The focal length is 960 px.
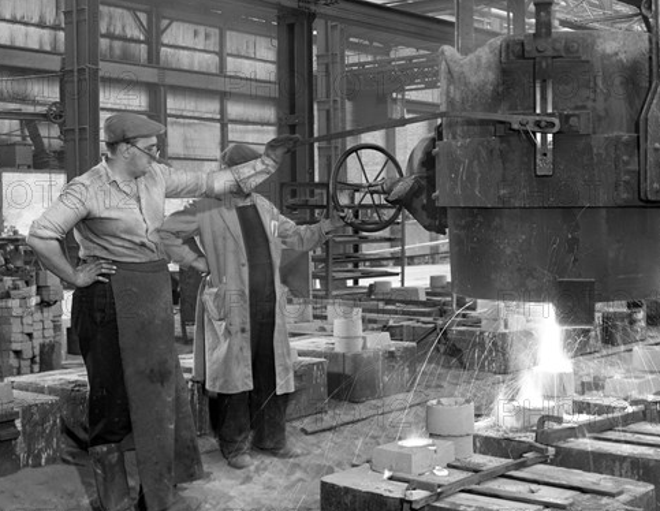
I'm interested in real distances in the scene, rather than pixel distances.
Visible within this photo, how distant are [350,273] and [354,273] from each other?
0.19 ft

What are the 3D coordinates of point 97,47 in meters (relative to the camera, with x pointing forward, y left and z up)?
(8.54, 2.03, 1.82)

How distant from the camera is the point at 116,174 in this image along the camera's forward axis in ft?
12.3

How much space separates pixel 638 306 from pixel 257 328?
4858 mm

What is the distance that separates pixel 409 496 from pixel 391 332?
15.7 ft

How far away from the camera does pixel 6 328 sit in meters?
7.27

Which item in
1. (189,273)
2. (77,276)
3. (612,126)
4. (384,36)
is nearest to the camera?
(612,126)

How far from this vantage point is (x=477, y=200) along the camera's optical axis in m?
3.14

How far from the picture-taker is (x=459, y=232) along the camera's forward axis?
3.27 metres

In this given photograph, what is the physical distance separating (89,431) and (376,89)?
60.4ft

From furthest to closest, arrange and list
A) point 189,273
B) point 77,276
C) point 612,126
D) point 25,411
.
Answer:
point 189,273
point 25,411
point 77,276
point 612,126

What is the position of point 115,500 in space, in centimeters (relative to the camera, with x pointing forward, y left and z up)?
(369, 82, -94)

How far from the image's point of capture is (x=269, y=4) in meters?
9.53

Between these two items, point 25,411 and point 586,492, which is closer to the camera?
point 586,492

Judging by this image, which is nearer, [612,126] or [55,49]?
[612,126]

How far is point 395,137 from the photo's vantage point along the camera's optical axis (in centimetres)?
2284

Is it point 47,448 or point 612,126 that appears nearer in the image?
point 612,126

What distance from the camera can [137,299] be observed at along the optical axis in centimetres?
369

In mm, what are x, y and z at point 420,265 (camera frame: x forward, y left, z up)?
(20250, -1900, -216)

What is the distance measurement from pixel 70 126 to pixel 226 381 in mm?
4640

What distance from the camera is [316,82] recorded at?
16.9 metres

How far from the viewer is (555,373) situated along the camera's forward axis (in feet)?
14.8

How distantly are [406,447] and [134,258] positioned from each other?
4.14 ft
